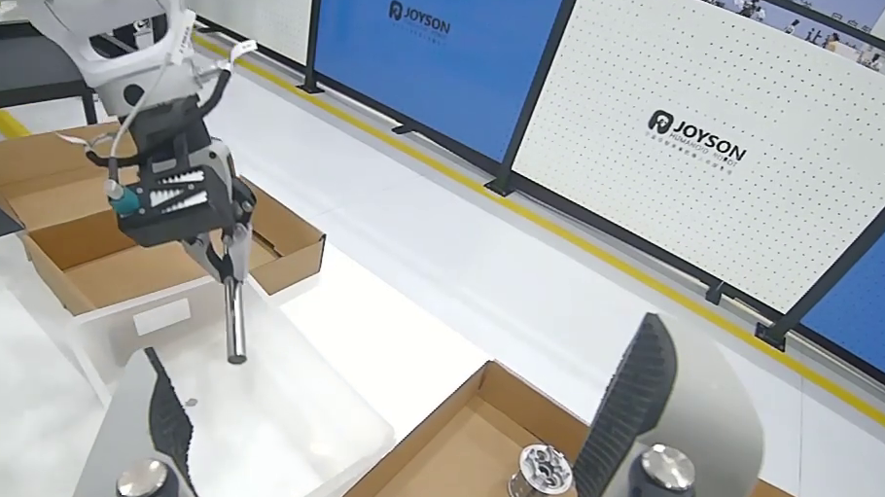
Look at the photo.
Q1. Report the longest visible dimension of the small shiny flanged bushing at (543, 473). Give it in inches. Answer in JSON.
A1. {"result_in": 2.8}

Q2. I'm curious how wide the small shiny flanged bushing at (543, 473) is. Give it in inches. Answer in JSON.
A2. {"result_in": 2.0}

